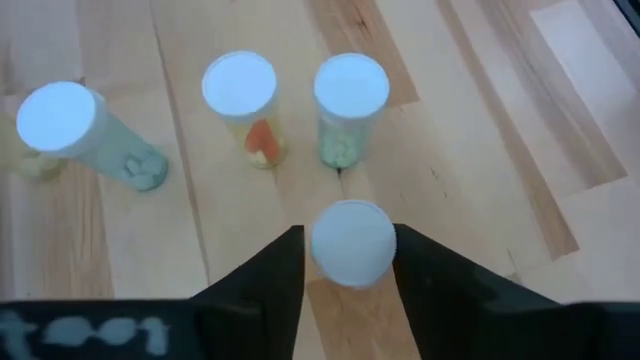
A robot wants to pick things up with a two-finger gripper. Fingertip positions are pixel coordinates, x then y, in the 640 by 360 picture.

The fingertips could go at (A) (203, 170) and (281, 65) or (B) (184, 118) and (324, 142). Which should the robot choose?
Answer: A

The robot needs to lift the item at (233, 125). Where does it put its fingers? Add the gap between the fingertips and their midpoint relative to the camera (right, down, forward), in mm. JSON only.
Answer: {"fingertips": [[226, 171], [280, 74]], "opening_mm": 52, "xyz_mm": [-30, -28, 143]}

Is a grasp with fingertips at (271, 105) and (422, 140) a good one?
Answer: No

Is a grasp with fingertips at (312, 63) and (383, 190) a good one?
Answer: Yes

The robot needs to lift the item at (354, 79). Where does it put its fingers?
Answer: [[326, 57], [367, 199]]

